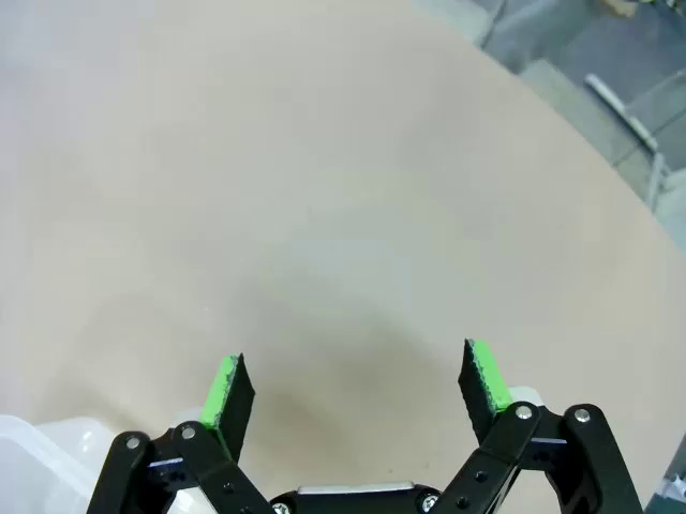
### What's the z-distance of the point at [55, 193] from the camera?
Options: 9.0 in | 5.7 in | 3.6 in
9.0 in

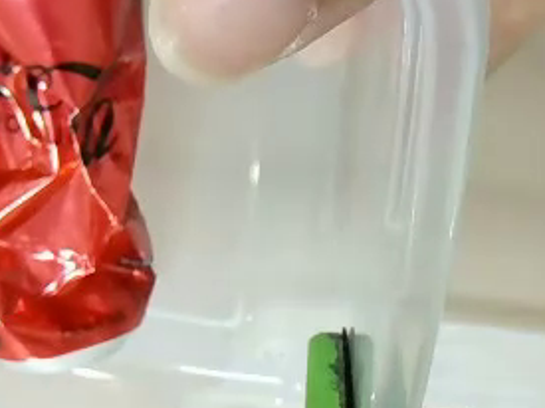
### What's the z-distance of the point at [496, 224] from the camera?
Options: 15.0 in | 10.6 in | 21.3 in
15.0 in

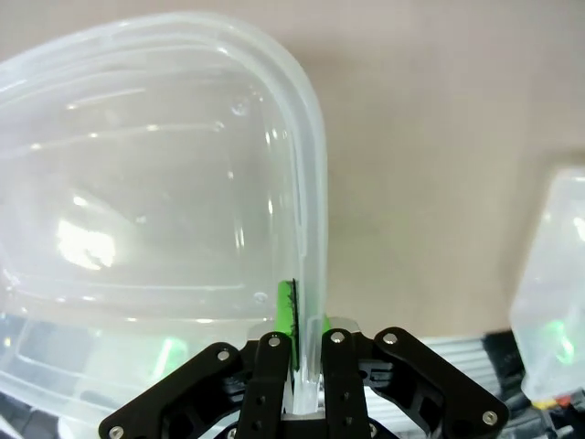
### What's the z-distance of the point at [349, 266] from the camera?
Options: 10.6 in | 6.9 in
10.6 in

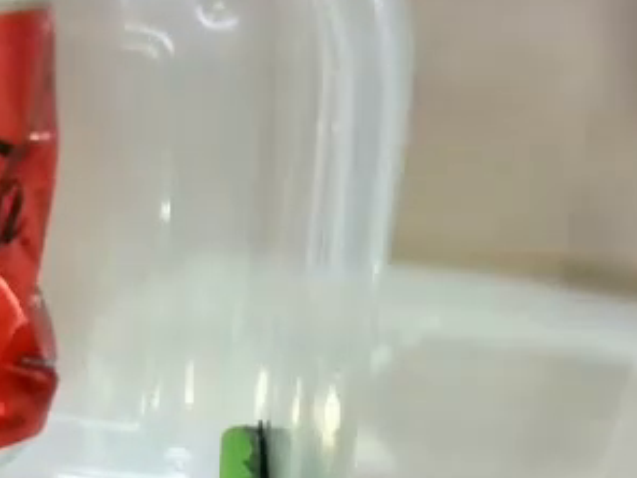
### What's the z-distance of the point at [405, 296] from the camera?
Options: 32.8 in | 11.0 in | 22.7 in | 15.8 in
15.8 in

